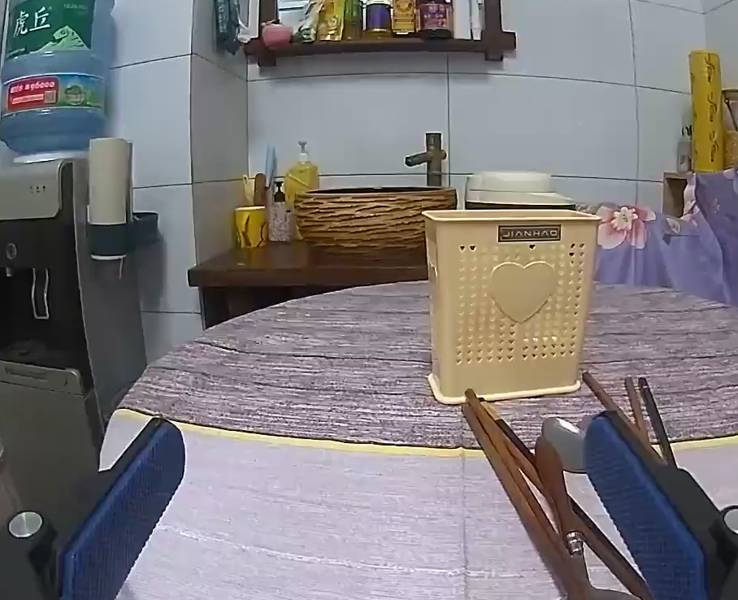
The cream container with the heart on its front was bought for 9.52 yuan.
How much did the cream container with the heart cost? The cream container cost 9.52 yuan.
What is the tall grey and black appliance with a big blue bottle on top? It is a water dispenser.
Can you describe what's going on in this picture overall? A gripper with two blue-padded fingers reaches over a cloth-covered round table in a tiled room. Chopsticks and other utensils lie loose on the table near an upright plastic container. Behind it are a water dispenser, a counter with a basin and tap, and a wall shelf full of packages and bottles.
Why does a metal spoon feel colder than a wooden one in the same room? Metal conducts heat away from your hand faster than wood does, so it feels colder.
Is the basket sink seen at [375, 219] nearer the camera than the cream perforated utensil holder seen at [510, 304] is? No.
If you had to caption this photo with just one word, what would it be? Utensils
